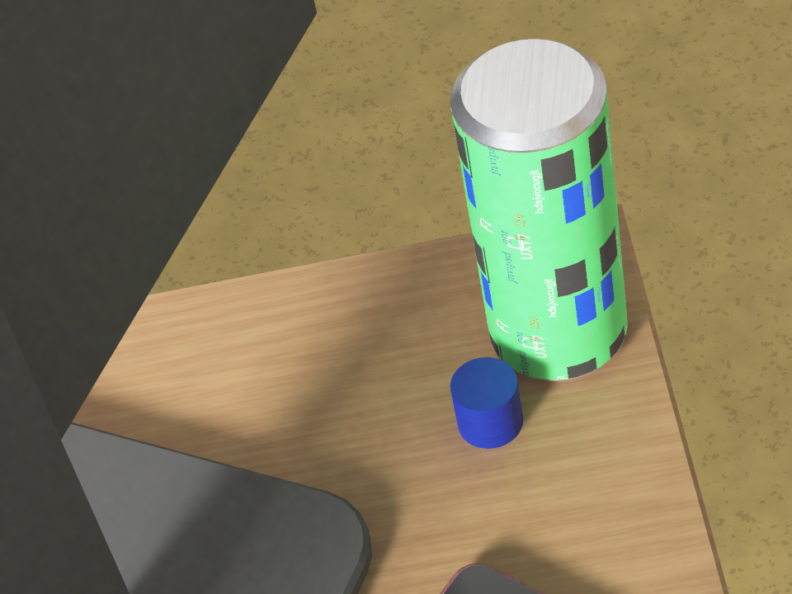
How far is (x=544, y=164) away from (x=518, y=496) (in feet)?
0.437

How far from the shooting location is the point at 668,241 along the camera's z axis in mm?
2030

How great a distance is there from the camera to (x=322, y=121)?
2.201m

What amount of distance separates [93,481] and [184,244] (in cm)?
134.2

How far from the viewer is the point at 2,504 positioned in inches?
24.01

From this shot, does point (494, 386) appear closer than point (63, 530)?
No

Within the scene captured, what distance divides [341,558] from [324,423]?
6.9 centimetres

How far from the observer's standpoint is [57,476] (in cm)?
63.7

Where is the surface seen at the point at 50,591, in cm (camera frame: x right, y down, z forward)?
(-10.6, 9.1, 64.8)

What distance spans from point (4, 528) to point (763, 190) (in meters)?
1.527

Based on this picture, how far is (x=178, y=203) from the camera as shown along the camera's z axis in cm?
73.1

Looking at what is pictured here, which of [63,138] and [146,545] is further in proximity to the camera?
[146,545]

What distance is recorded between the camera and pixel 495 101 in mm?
706

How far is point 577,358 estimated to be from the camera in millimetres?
782

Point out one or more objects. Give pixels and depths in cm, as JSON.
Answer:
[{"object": "cylinder", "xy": [487, 403], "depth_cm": 76.5}]

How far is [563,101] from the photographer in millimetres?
702

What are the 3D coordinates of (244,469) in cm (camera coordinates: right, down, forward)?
(-5.6, 6.4, 77.9)

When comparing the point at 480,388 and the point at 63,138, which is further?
the point at 480,388
